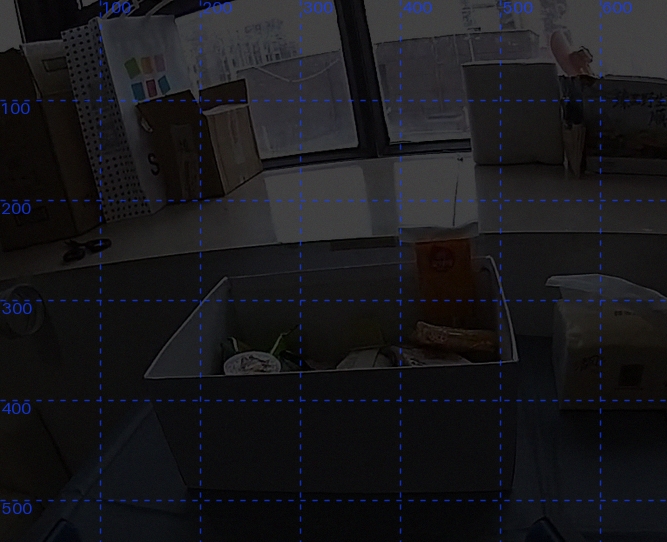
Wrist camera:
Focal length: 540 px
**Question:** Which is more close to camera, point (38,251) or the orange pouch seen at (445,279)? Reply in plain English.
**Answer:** The orange pouch seen at (445,279), by the look of it.

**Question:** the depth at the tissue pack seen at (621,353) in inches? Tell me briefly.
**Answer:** Approximately 16.9 inches.

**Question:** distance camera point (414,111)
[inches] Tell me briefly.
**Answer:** Somewhere near 44.0 inches.

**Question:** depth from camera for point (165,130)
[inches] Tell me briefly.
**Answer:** About 37.9 inches.

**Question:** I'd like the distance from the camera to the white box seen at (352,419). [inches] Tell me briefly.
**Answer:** About 15.1 inches from the camera.

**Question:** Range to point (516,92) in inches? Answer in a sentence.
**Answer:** The depth is 33.3 inches.

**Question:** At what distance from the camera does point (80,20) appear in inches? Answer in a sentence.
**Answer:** I'd estimate 46.1 inches.

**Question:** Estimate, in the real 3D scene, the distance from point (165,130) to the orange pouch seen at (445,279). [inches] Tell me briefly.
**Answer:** Just about 26.2 inches.

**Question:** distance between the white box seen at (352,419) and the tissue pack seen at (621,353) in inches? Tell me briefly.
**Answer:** 10.0 inches or so.

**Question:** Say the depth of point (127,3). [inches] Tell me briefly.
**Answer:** About 37.4 inches from the camera.

